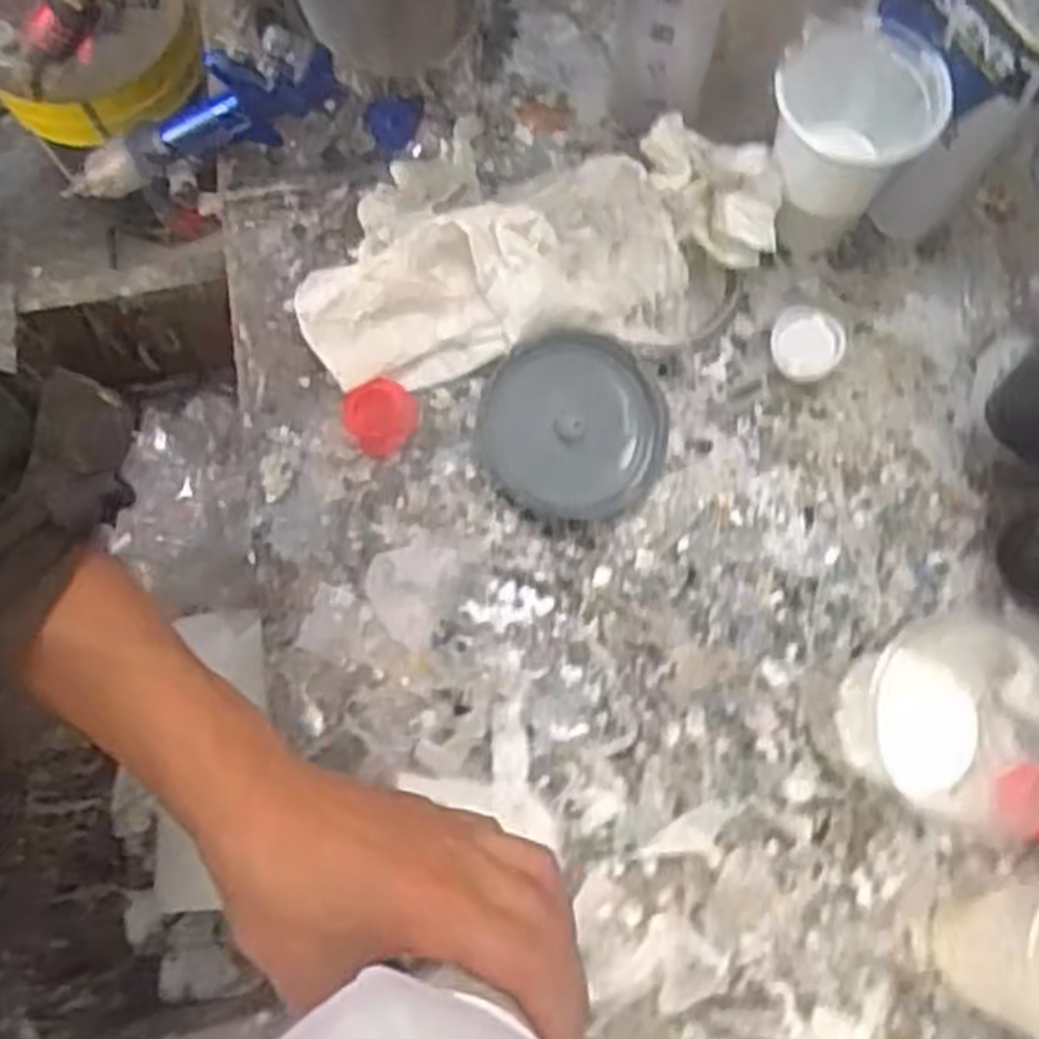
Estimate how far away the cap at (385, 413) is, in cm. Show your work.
Edge pixels: (380, 377), (380, 460)
Actual size ≈ 4.7 cm
Size in the image = 460 - 377 = 83 px
Focal length ≈ 1040 px
Distance = focal length · actual size / size in the image = 1040 · 4.7 / 83 = 58.9 cm
